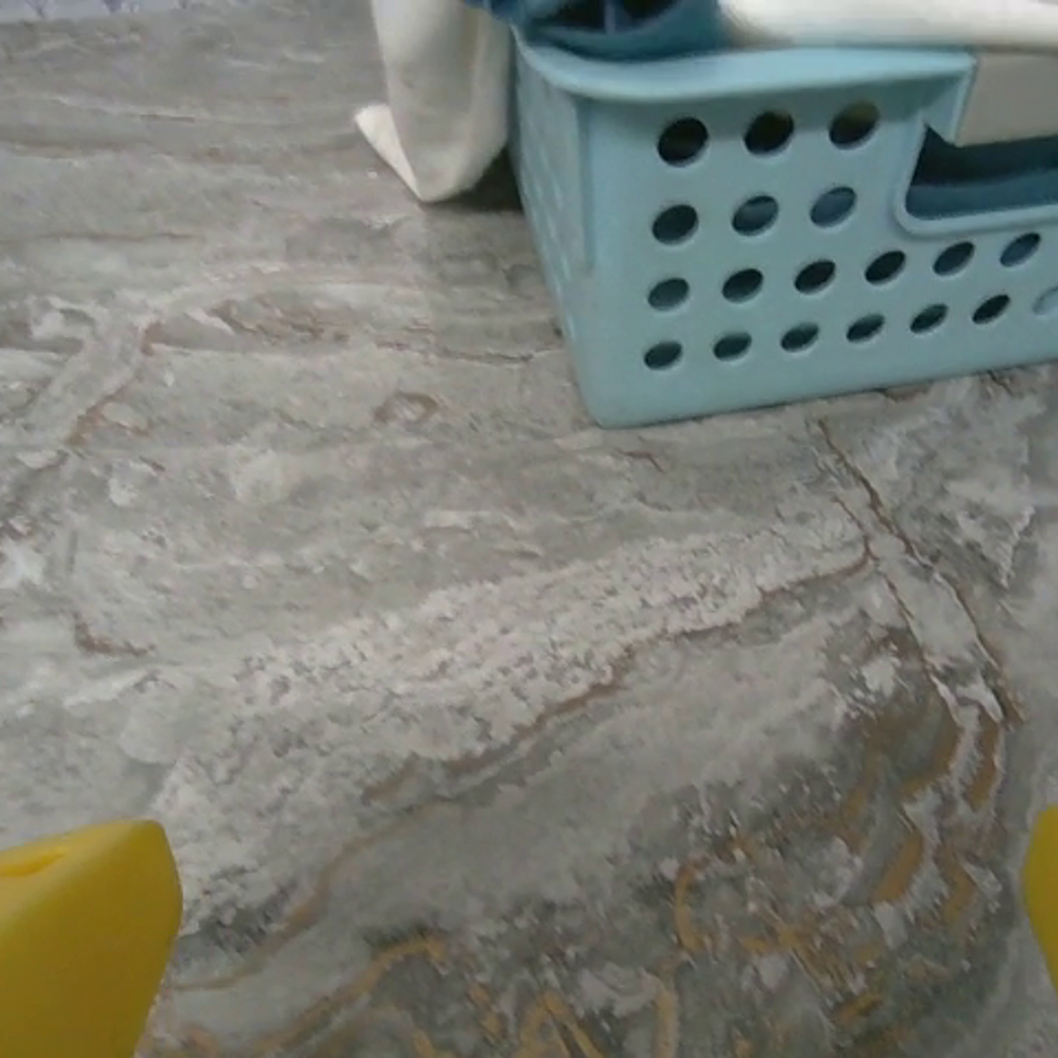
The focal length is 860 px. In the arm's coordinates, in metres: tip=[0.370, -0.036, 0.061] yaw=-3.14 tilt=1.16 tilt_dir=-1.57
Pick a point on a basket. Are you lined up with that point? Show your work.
Basket: pixel (765, 243)
Going straight down, the gripper lands at: (605, 968)
Offset right in the picture ≈ 0.032 m
Offset up in the picture ≈ 0.110 m
Picture right, in the arm's axes = (cos(yaw), sin(yaw)) = (cos(-3.14), sin(-3.14)) = (-1.000, -0.002)
Picture up, in the arm's axes = (-sin(yaw), cos(yaw)) = (0.002, -1.000)
Move = offset right × picture right + offset up × picture up = 0.032 × (-1.000, -0.002) + 0.110 × (0.002, -1.000) = (-0.032, -0.110) m
Goal = tip + move = (0.370, -0.036) + (-0.032, -0.110) = (0.338, -0.146) m
Length of the move = √((-0.032)² + (-0.110)²) = 0.115 m
Lined up (within 0.02 m)? 0.115 ≥ 0.02, so no
